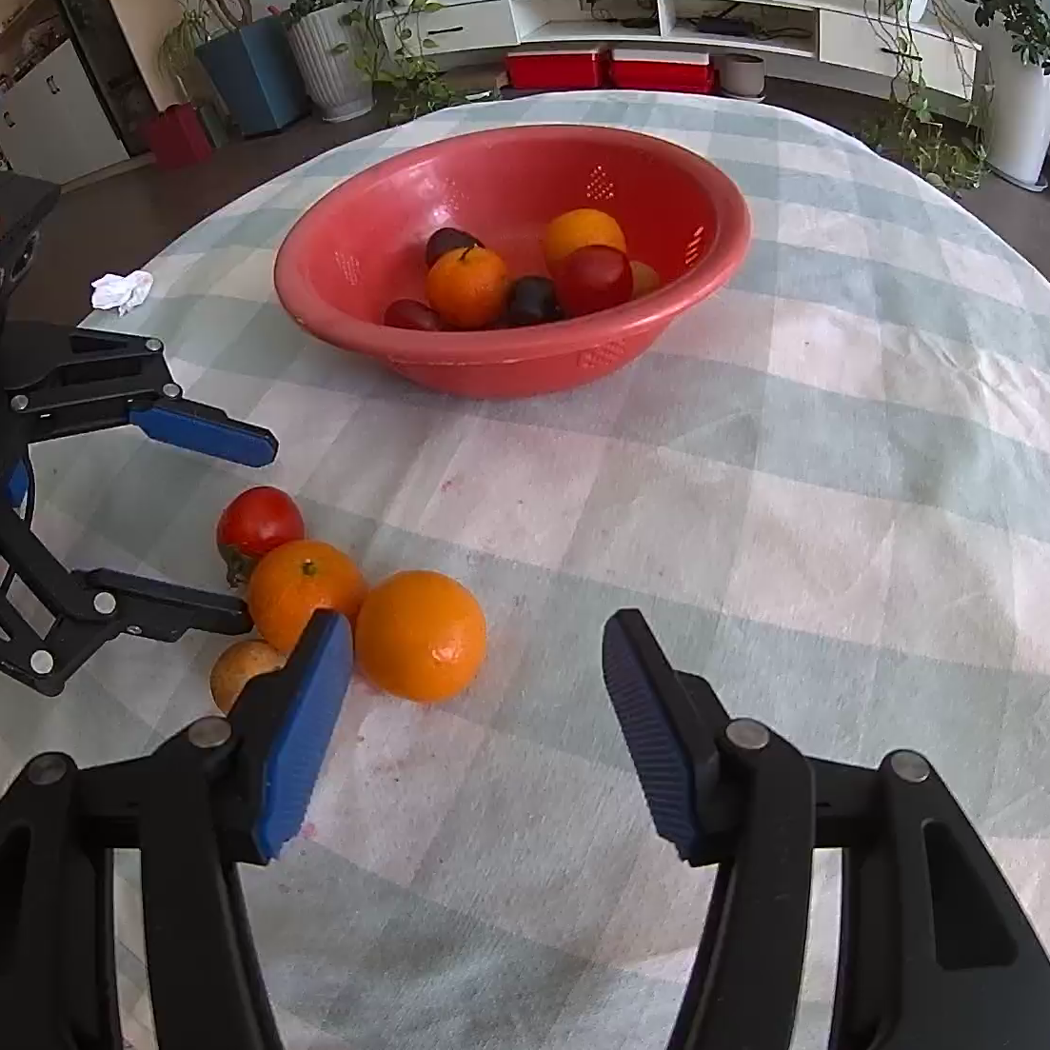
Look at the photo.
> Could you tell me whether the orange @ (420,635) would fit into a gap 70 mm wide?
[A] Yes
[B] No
[A] Yes
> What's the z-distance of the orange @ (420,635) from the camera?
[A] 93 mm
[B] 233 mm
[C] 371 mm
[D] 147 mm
[D] 147 mm
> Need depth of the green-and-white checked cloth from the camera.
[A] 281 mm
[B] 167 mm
[B] 167 mm
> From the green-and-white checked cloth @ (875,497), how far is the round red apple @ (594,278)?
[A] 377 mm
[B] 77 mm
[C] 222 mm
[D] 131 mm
[D] 131 mm
